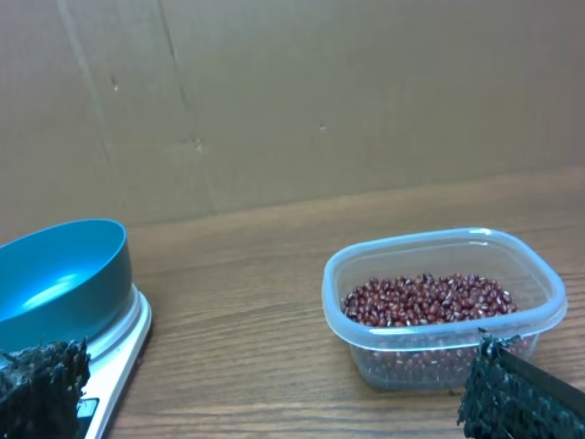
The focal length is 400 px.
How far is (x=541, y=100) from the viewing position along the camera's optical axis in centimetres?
55.8

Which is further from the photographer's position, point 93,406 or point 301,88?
point 301,88

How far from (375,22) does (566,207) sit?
13.09 inches

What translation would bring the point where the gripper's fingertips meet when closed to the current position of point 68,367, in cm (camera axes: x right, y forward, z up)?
(-4.7, -0.8, 0.1)

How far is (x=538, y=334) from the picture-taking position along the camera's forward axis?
24.5 cm

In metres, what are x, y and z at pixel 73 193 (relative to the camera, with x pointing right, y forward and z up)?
(-0.362, 0.639, 0.043)

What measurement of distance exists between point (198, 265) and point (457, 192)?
14.85 inches

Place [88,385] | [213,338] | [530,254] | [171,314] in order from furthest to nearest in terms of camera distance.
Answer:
[171,314] → [213,338] → [88,385] → [530,254]

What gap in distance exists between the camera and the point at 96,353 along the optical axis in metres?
0.334

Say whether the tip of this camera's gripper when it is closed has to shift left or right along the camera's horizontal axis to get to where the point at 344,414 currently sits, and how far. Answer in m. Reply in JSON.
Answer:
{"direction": "right", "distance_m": 0.040}

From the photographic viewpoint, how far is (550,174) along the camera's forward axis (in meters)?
0.571

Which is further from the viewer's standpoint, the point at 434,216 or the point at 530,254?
the point at 434,216

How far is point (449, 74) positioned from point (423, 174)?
14.6 centimetres

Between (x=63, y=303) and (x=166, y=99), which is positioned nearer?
(x=63, y=303)

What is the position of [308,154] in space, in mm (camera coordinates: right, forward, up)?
(24, 602, 99)

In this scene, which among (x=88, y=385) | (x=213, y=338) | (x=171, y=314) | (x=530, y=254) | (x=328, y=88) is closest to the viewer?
(x=530, y=254)

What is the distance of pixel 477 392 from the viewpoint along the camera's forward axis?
9.5 cm

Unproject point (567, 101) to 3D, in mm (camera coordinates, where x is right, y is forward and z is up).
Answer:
(383, 558, 164)

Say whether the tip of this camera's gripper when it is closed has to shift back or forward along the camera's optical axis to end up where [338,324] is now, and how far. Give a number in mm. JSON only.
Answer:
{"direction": "forward", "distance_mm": 169}

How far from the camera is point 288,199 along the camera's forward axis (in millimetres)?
635

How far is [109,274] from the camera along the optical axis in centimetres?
32.8

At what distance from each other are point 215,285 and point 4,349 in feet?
0.689

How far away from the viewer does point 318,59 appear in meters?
0.543

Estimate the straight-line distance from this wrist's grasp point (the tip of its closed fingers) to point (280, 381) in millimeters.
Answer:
244

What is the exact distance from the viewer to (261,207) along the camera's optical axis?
63.6 centimetres

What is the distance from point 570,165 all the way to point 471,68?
0.699 ft

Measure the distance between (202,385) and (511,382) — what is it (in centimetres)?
29.3
